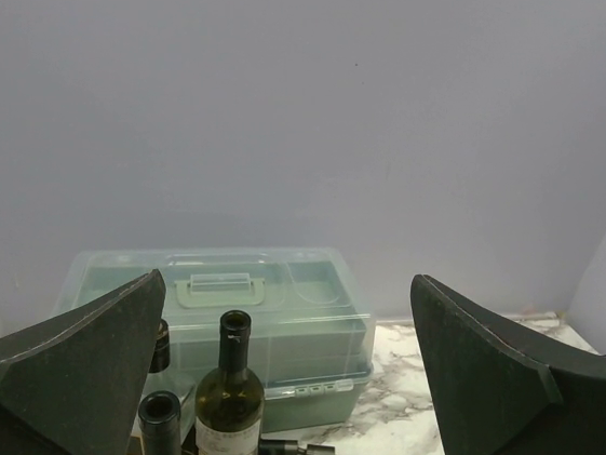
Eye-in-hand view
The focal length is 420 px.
The depth of the spot at (337, 75) is 64.3 cm.
The spot at (601, 174) sits 83.1 cm from the camera.
In camera coordinates, the spot at (88, 323) has a depth of 9.7 cm.
Along the optical axis, the spot at (589, 105) is offset behind the spot at (469, 425) by 65.5 cm.
